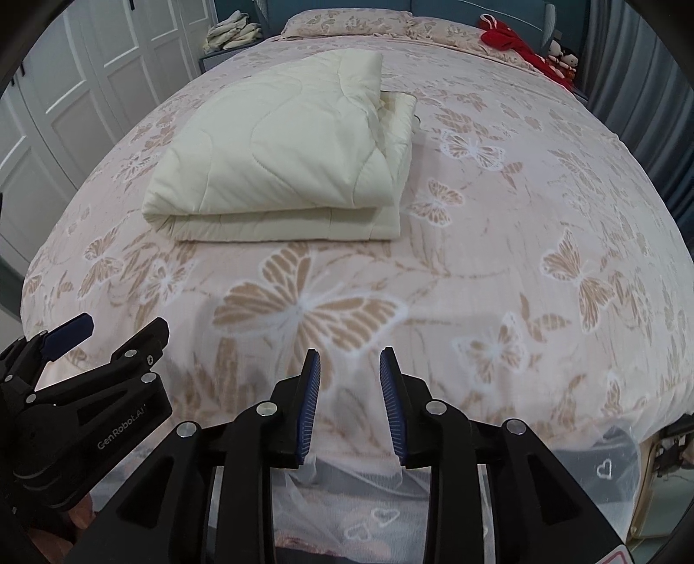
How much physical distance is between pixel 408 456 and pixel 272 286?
19.2 cm

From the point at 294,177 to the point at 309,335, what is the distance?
0.12 metres

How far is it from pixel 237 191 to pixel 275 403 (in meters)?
0.17

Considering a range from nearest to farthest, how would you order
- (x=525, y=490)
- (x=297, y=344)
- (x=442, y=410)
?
(x=525, y=490), (x=442, y=410), (x=297, y=344)

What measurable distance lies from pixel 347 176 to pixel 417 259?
0.10 meters

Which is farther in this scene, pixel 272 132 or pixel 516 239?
pixel 516 239

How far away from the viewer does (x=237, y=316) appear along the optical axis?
21.6cm

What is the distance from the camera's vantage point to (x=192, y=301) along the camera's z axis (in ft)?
0.73

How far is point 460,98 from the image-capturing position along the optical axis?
447mm

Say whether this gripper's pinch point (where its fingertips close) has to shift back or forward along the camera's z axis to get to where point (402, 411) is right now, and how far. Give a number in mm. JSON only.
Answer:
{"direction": "back", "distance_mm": 49}

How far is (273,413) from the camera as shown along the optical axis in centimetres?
7.6

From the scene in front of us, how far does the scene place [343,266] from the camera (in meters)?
0.24

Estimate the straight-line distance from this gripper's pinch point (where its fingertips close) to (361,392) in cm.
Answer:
7.3

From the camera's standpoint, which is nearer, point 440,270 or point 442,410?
point 442,410

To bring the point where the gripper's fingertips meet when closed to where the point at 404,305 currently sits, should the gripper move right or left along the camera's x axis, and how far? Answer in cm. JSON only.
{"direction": "right", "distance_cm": 4.4}

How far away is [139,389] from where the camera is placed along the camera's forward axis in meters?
0.07

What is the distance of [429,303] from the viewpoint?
0.22m

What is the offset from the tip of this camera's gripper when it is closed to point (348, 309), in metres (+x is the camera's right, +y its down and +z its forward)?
(-0.002, -0.022, 0.088)

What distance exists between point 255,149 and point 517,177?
0.35 meters

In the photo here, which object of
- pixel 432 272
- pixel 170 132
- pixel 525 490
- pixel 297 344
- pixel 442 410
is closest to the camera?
pixel 525 490

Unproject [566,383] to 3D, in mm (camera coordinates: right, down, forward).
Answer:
(202, 85, 178)

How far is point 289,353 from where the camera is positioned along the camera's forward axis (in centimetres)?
20.3

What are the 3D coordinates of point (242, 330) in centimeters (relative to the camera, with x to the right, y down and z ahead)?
(-8.8, 3.2, 21.0)

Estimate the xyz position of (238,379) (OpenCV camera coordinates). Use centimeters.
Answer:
(-8.8, 7.0, 19.5)

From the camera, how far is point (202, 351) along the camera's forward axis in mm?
203

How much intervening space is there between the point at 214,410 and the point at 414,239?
0.24m

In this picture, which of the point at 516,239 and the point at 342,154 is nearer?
the point at 342,154
